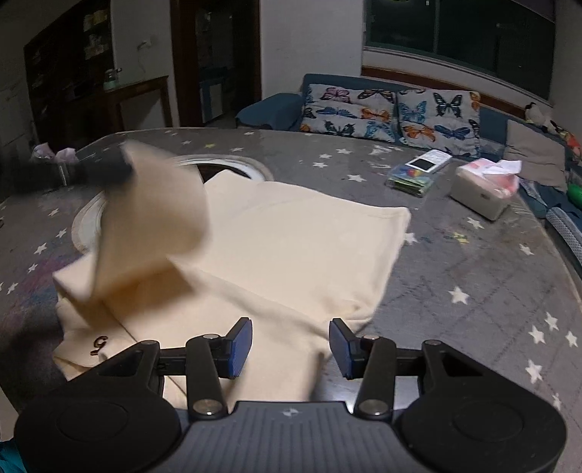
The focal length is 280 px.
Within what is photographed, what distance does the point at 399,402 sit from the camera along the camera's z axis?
0.508ft

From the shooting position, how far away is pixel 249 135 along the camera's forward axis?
0.626 metres

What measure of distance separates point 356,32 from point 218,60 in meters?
2.590

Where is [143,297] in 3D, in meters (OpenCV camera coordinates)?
(-0.125, 0.050, 0.213)

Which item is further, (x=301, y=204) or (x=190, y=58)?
(x=190, y=58)

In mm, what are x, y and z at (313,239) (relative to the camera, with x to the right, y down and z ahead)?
(23, 4, 296)

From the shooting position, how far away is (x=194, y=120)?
2.604m

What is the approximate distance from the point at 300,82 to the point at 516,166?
2.020 meters

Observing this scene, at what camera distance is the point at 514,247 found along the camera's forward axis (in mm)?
302

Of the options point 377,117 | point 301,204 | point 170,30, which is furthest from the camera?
point 170,30

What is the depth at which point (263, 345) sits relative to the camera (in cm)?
18.3

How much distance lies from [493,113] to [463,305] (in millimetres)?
2134

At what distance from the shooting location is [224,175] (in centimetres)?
42.1

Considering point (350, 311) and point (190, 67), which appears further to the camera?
point (190, 67)

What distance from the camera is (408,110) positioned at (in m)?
1.689

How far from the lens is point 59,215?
36.9 centimetres

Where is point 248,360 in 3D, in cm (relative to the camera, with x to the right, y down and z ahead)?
(-2.8, 8.2, 17.4)

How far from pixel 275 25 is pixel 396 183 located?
6.895 feet

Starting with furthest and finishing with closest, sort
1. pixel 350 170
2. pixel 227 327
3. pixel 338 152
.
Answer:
pixel 338 152, pixel 350 170, pixel 227 327

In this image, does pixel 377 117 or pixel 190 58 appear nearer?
pixel 377 117

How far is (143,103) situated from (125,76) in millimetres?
420

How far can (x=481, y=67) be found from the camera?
196.6 cm

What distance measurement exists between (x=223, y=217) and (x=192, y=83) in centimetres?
267.7
